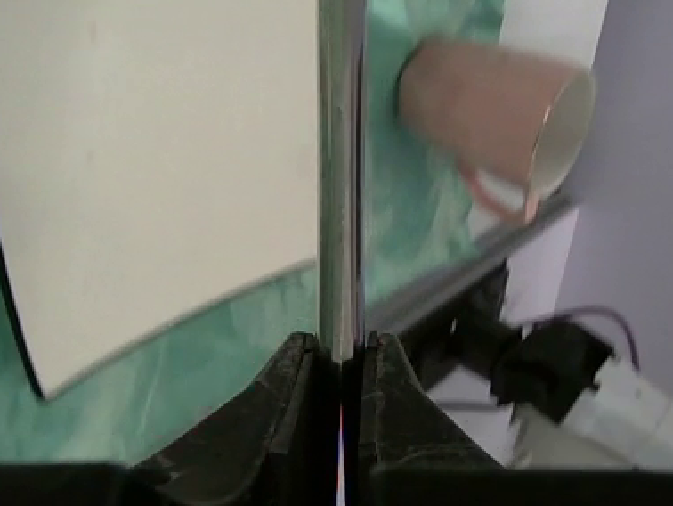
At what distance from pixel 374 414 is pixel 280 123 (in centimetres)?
29.7

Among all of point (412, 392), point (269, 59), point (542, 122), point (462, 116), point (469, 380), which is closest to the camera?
point (412, 392)

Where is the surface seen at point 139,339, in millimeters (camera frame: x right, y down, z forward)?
(-98, 43, 352)

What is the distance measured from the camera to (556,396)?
1.942 ft

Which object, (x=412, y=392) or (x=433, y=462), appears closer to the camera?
(x=433, y=462)

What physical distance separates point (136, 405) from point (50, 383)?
8.1 centimetres

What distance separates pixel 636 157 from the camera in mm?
803

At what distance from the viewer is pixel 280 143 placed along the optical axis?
38.2 centimetres

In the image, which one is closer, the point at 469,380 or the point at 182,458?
the point at 182,458

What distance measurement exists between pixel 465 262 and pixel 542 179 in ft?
0.71

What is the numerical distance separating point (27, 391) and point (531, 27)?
47.3 cm

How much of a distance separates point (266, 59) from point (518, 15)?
0.29 metres

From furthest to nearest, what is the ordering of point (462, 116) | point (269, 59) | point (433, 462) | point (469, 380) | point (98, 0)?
point (469, 380) > point (462, 116) > point (269, 59) > point (98, 0) > point (433, 462)

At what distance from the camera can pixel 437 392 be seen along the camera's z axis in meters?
0.73

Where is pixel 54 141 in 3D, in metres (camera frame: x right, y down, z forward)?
(-0.111, -0.044, 0.281)

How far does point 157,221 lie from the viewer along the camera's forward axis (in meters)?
0.34

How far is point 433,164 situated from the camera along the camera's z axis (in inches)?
21.13

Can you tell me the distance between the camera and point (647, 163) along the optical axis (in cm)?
79.8

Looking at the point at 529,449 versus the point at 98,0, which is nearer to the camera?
the point at 98,0

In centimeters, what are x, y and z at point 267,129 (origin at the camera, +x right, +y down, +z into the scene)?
(-3.6, -6.5, 37.1)

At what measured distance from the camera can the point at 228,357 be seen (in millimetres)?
430

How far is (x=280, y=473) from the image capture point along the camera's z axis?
0.08m
